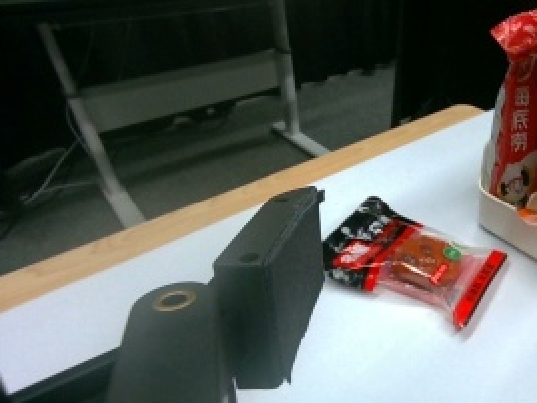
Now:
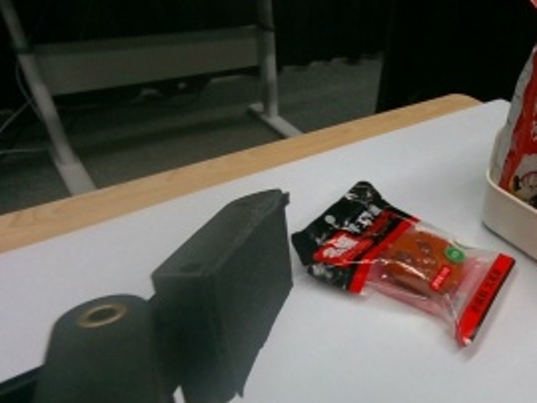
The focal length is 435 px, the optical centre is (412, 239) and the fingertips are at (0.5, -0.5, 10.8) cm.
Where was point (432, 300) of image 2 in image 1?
[433, 294]
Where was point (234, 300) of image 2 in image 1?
[284, 290]
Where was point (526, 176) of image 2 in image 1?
[511, 182]
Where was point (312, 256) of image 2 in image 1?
[332, 262]
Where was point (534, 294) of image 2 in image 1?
[523, 283]
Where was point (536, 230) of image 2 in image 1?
[523, 229]
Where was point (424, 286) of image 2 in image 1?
[425, 282]
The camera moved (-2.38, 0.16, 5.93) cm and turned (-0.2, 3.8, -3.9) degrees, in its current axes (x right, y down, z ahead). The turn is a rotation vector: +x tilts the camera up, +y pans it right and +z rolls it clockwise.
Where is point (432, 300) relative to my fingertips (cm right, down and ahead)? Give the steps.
Same point in image 1: (433, 294)
Lens distortion: small
Corrected for the turn = (433, 294) rotated by (0.2, -3.8, 3.9) degrees = (400, 293)
Shift in x = 400 - 432 = -32 px
Pixels from centre = 400 - 412 = -12 px
Depth = (focal length * move right - pixels from centre * move ahead) / shift = (435 * (-2.38) - (-12) * 5.93) / (-32) = (-1035.3 - (-71.16)) / (-32) = -964.14 / (-32) = 30.1 cm
Right of the camera = (x - centre x) * depth / focal length = (432 - 412) * 30.1 / 435 = 1.4 cm
Down from the camera = (y - centre y) * depth / focal length = (300 - 239) * 30.1 / 435 = 4.2 cm
Offset = (right, down, depth) - fingertips = (1.4, 4.2, 30.1) - (0.5, -0.5, 10.8) = (0.9, 4.7, 19.3) cm
Is that point where the fingertips would close? no
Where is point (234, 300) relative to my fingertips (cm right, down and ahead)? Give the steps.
Same point in image 1: (284, 290)
Lens distortion: small
Corrected for the turn = (284, 290) rotated by (0.2, -3.8, 3.9) degrees = (249, 280)
Shift in y = 280 - 300 = -20 px
Pixels from centre = 280 - 239 = 41 px
Depth = (focal length * move down - pixels from centre * move ahead) / shift = (435 * 0.16 - 41 * 5.93) / (-20) = (69.6 - 243.13) / (-20) = -173.53 / (-20) = 8.7 cm
Right of the camera = (x - centre x) * depth / focal length = (234 - 412) * 8.7 / 435 = -3.6 cm
Down from the camera = (y - centre y) * depth / focal length = (300 - 239) * 8.7 / 435 = 1.2 cm
Offset = (right, down, depth) - fingertips = (-3.6, 1.2, 8.7) - (0.5, -0.5, 10.8) = (-4.1, 1.7, -2.1) cm
Is that point where the fingertips would close? maybe
